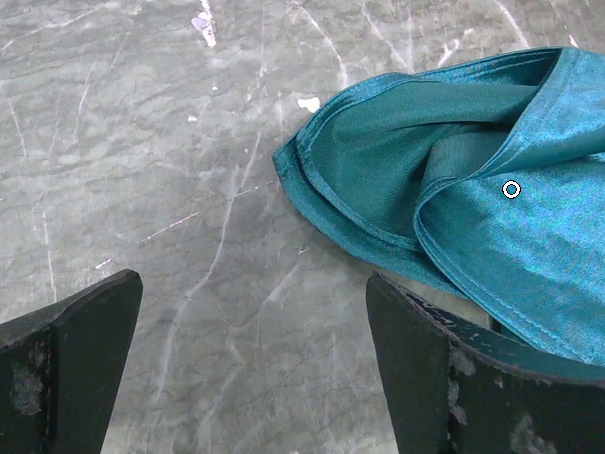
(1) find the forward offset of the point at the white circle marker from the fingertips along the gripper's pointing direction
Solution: about 3.9 cm
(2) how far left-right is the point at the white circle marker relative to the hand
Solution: right by 10.6 cm
